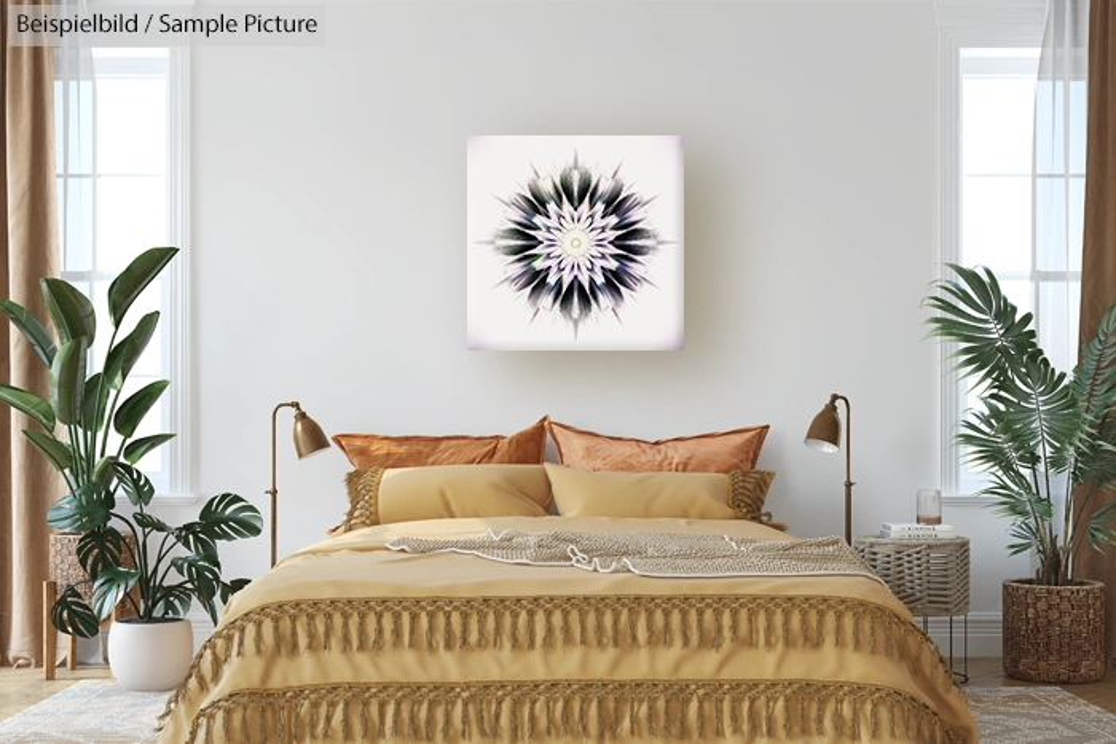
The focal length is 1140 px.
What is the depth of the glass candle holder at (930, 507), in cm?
487.5
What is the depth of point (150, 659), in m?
4.45
